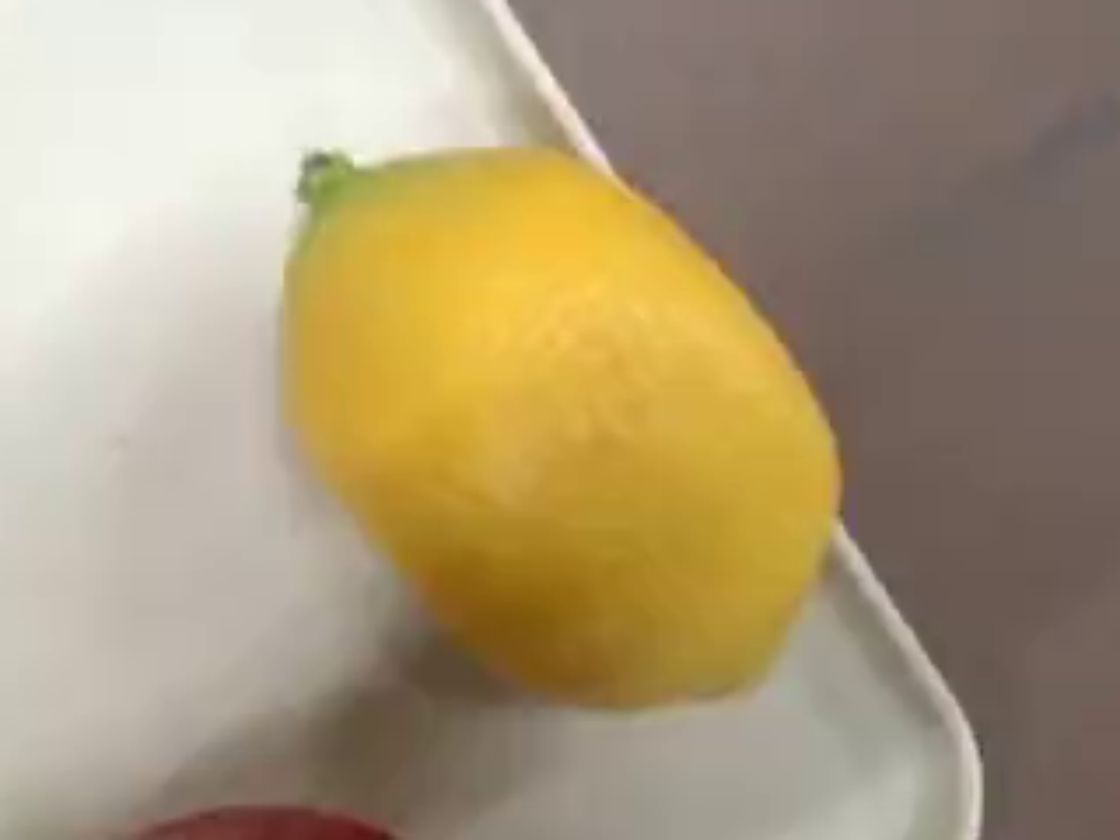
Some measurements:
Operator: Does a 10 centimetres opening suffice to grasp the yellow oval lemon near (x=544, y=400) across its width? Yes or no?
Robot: Yes
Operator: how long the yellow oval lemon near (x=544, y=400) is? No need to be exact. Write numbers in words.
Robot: Nine centimetres
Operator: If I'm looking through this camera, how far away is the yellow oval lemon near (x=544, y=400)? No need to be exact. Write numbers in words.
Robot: Sixteen centimetres
